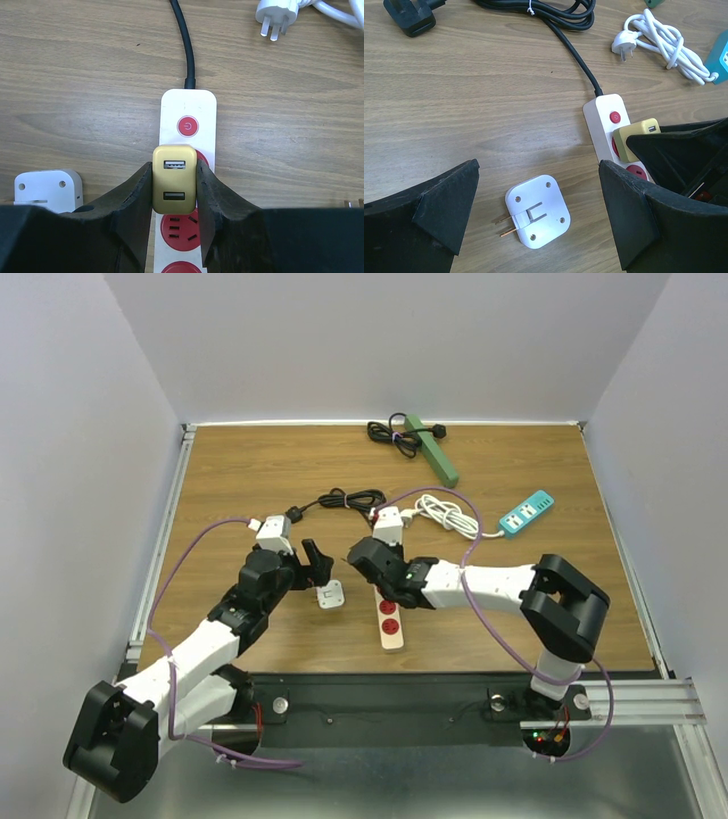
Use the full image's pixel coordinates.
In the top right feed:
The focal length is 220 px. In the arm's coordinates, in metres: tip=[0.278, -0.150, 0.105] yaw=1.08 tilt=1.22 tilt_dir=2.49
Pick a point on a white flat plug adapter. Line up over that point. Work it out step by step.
White flat plug adapter: at (538, 211)
Going straight down, the gripper lands at: (505, 179)
Offset right in the image ≈ 0.032 m
Offset up in the image ≈ -0.032 m
Image right, in the arm's axes = (cos(yaw), sin(yaw)) = (cos(1.08), sin(1.08)) = (0.471, 0.882)
Image up, in the arm's axes = (-sin(yaw), cos(yaw)) = (-0.882, 0.471)
Move = offset right × image right + offset up × image up = 0.032 × (0.471, 0.882) + (-0.032) × (-0.882, 0.471) = (0.043, 0.013) m
New position = tip + move = (0.278, -0.150) + (0.043, 0.013) = (0.321, -0.137) m
Distance to move = √(0.043² + 0.013²) = 0.045 m
Lined up before the move (within 0.02 m)? 0.045 ≥ 0.02, so no
